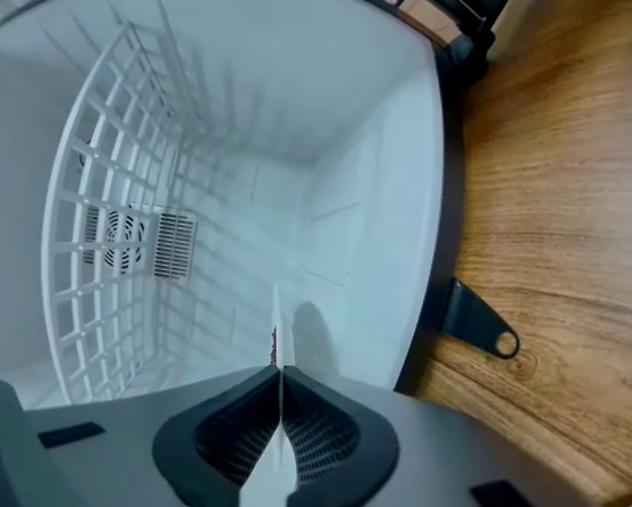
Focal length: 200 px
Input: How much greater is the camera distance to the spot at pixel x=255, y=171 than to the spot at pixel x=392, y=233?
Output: Approx. 14.5 centimetres.
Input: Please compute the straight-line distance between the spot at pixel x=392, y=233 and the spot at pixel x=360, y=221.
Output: Approx. 3.6 centimetres.
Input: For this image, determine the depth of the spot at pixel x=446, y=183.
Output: Approx. 9.7 centimetres.
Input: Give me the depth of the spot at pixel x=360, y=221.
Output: Approx. 14.8 centimetres.
